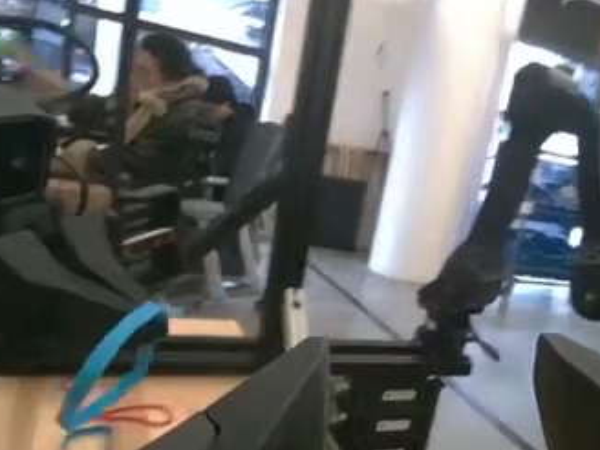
What's the camera's distance to point (438, 364) (meters)?
0.76
From where this photo was taken, how far away is point (557, 33) (meters)?
4.71
how far away is point (44, 214) from the camera in this shot
(Unit: meters)
0.31
depth of point (412, 238)
(Unit: meters)
4.46
Give the depth of point (191, 13) relative to the camera. (Unit: meters)
4.59
